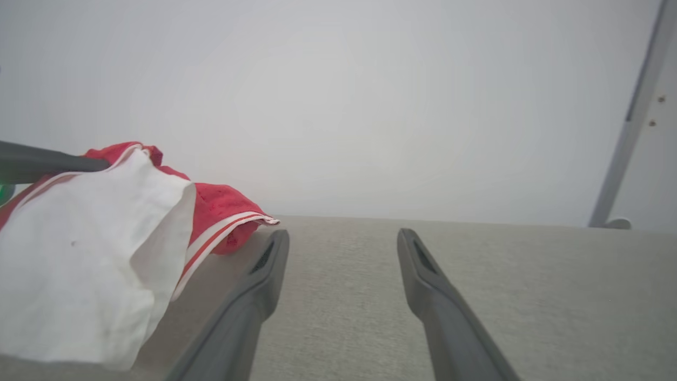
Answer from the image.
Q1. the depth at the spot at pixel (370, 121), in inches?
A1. It's about 17.9 inches away.

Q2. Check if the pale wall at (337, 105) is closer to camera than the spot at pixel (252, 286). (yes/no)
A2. No

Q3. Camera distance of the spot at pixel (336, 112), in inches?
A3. The camera is 18.1 inches from the spot at pixel (336, 112).

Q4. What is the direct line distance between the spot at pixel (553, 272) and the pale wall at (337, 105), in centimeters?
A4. Close to 36.5 centimeters.

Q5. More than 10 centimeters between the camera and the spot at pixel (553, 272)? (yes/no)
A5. Yes

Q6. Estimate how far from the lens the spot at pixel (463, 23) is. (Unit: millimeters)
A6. 370 millimeters or so.

